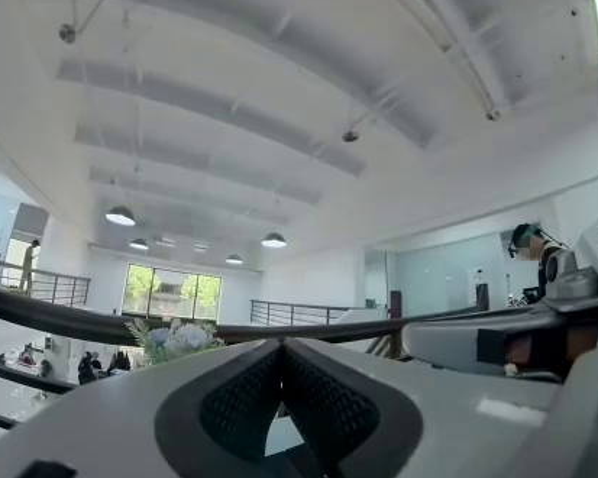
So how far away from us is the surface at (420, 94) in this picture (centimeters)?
Around 244.5 cm.
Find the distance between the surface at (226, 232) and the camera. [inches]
259.3 in, roughly.
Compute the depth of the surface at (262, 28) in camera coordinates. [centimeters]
Somewhere near 177.5 cm.
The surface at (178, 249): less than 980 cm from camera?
yes
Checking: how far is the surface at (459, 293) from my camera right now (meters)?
Maybe 4.213 m.
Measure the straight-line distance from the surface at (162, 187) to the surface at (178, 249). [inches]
About 88.2 in apart.
